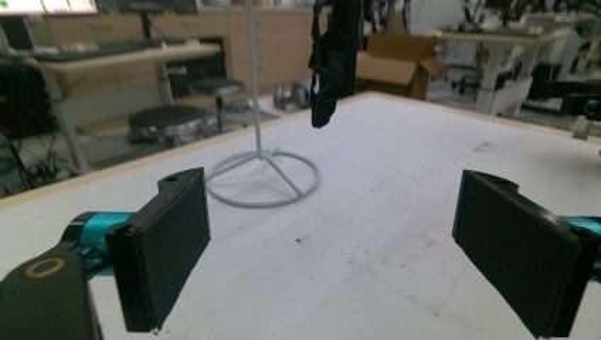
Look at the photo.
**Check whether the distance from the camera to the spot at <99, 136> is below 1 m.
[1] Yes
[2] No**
2

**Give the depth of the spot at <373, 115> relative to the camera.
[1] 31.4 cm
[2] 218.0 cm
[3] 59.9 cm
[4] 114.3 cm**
3

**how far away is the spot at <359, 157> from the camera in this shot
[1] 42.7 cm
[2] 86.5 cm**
1

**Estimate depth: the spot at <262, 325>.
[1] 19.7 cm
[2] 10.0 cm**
1

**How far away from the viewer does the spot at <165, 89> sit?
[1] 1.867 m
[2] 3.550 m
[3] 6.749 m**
1

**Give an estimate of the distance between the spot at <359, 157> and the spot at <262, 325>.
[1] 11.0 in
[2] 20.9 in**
1

